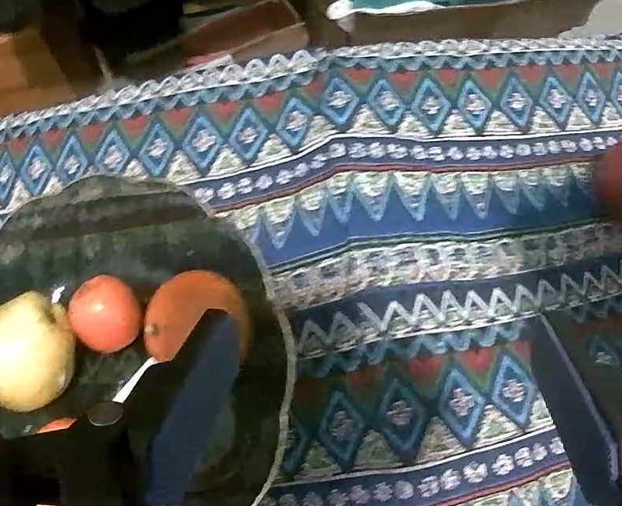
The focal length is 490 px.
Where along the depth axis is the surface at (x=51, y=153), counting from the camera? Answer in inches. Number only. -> 13.5
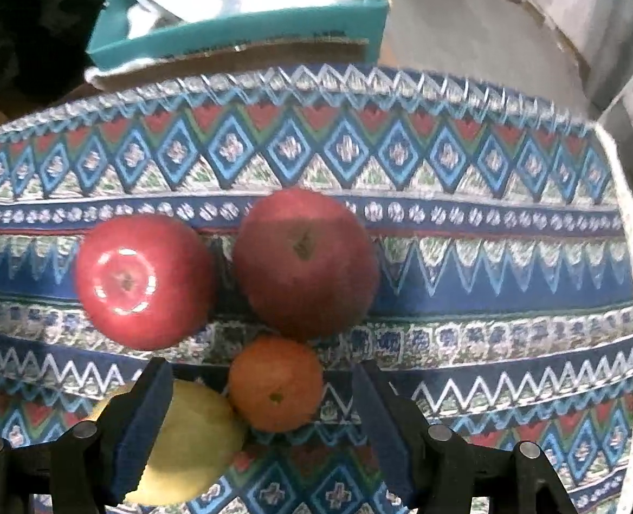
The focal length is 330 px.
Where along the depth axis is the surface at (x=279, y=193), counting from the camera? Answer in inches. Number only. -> 5.8
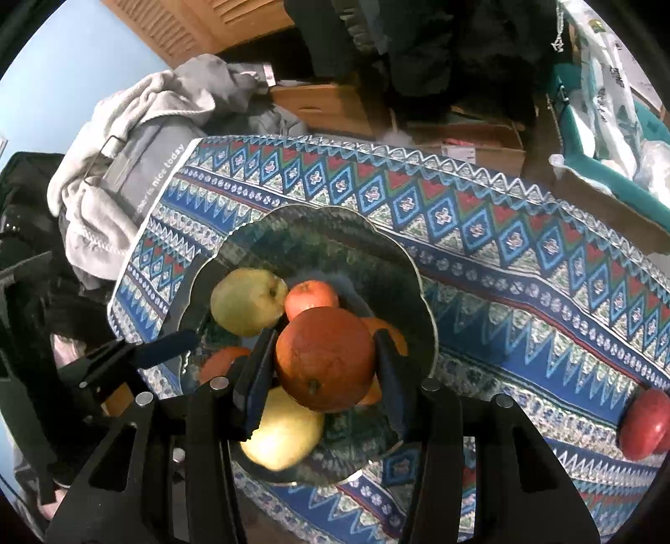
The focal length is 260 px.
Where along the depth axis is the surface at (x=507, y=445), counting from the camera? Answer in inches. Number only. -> 1.8
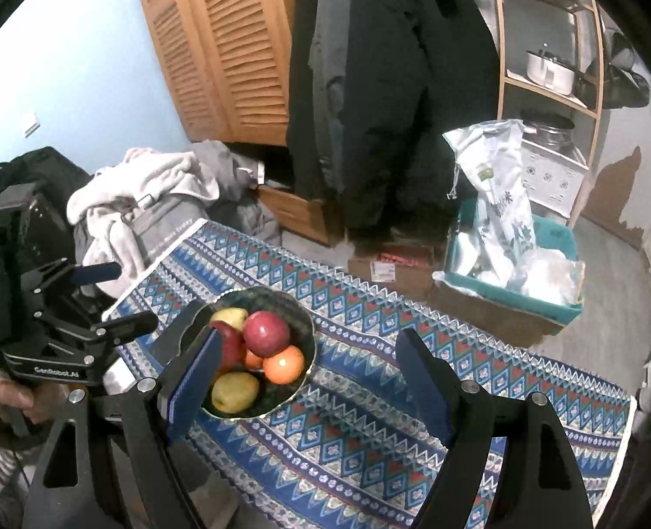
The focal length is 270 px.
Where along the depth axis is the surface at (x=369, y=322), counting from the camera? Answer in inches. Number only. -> 17.0
